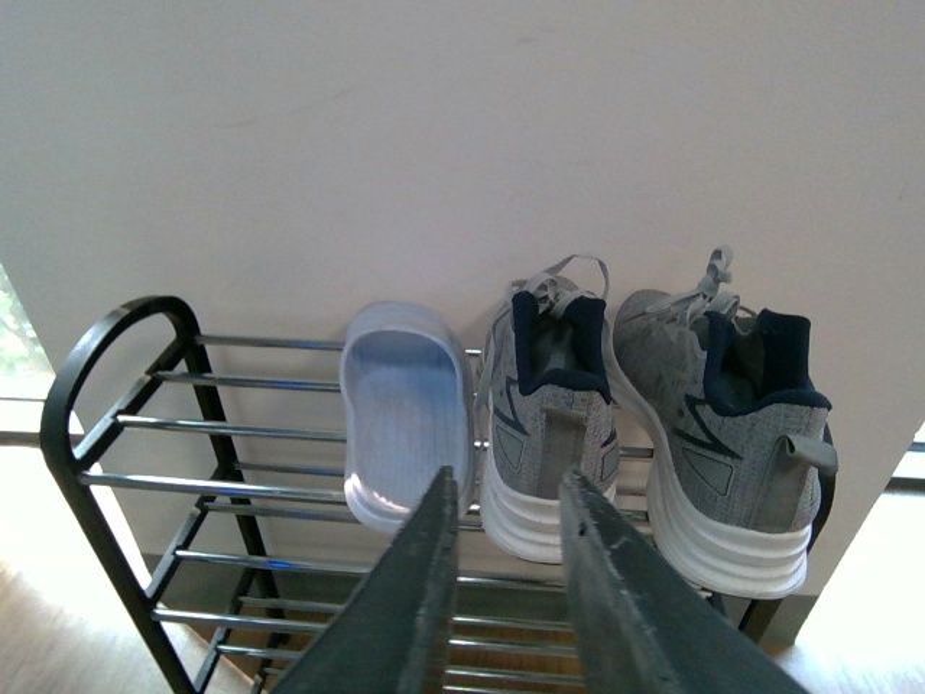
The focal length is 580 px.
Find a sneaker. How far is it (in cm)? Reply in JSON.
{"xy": [711, 376], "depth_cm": 30.8}
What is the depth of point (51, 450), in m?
0.385
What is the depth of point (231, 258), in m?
0.520
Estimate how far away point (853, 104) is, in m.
0.422
